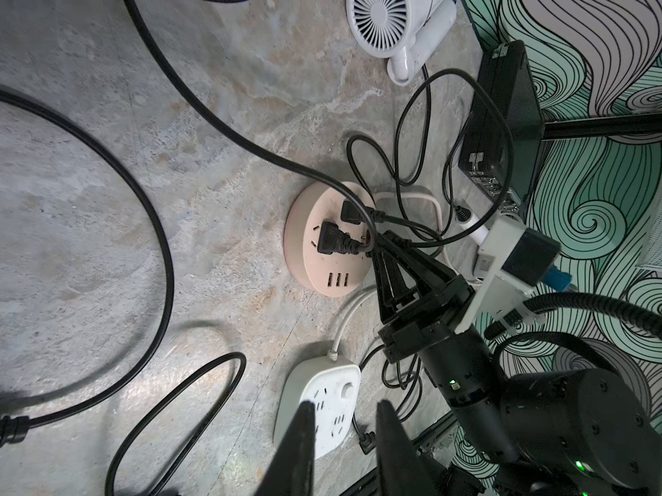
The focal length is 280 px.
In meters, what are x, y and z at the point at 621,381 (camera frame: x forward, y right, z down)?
(0.165, 0.185, 0.079)

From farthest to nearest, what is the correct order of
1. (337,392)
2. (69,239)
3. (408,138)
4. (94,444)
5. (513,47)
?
(513,47) → (408,138) → (337,392) → (94,444) → (69,239)

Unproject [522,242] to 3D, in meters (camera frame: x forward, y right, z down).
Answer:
(0.192, 0.138, -0.003)

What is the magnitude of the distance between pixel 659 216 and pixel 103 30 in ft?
2.725

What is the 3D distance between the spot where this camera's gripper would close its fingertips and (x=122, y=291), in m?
0.165

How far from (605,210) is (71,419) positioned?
37.01 inches

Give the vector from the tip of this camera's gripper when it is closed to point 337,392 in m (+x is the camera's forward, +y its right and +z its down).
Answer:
(0.212, 0.003, 0.099)

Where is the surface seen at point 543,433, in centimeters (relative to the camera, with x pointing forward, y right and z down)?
(16.5, 13.3, 10.9)

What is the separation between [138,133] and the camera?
176 mm

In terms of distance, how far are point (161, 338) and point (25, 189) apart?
0.102 meters

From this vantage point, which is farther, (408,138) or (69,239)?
(408,138)

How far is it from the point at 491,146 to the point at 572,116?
42.3 centimetres

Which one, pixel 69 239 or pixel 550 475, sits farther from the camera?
pixel 550 475

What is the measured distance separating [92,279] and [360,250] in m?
0.208

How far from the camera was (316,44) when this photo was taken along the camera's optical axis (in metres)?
0.251

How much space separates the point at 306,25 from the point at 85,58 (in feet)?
0.528

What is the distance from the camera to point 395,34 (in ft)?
0.828

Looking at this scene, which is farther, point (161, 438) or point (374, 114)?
point (374, 114)

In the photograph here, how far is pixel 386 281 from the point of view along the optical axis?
0.267 meters

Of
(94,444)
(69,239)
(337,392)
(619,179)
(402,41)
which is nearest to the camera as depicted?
(69,239)

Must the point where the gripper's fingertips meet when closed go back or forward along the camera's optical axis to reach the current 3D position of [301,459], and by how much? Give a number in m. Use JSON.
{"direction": "back", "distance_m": 0.027}

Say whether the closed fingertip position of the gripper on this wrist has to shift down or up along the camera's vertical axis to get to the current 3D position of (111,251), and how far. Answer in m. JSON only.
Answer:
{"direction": "up", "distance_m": 0.050}

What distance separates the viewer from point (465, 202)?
1.775 feet

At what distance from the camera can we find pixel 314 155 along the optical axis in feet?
0.881

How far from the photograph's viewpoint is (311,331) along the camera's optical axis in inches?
12.01

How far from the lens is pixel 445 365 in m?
0.224

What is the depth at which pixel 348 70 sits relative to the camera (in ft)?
0.918
